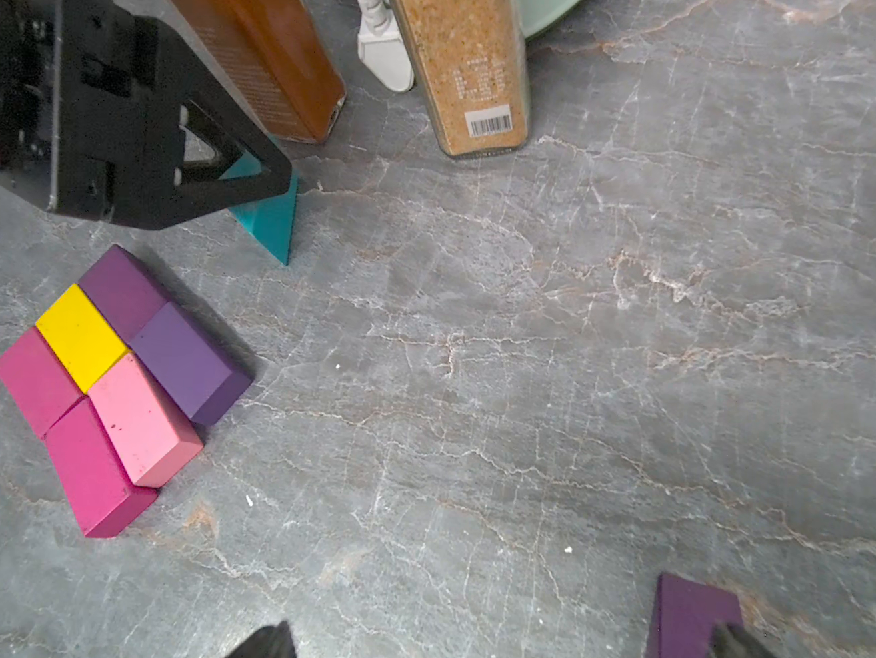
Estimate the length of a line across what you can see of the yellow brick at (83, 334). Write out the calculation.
Real size ≈ 3.0 cm
Edge pixels: (57, 356), (103, 319)
Size in the image = sqrt((103 - 57)^2 + (356 - 319)^2) = 59 px
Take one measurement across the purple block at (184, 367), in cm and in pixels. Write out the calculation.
Real size ≈ 3.1 cm
Edge pixels: (164, 388), (212, 342)
Size in the image = sqrt((212 - 164)^2 + (388 - 342)^2) = 66 px
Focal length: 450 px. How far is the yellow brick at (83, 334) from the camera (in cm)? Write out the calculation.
Depth = focal length * real size / size in the image = 450 * 3.0 / 59 = 22.9 cm
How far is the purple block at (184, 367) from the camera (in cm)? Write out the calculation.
Depth = focal length * real size / size in the image = 450 * 3.1 / 66 = 21.1 cm
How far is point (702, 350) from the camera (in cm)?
19.8
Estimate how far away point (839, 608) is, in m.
0.17
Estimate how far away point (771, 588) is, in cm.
17.0
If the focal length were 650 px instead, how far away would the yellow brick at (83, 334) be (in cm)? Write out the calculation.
Depth = focal length * real size / size in the image = 650 * 3.0 / 59 = 33.1 cm
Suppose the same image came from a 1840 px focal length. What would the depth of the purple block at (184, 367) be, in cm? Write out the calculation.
Depth = focal length * real size / size in the image = 1840 * 3.1 / 66 = 86.4 cm
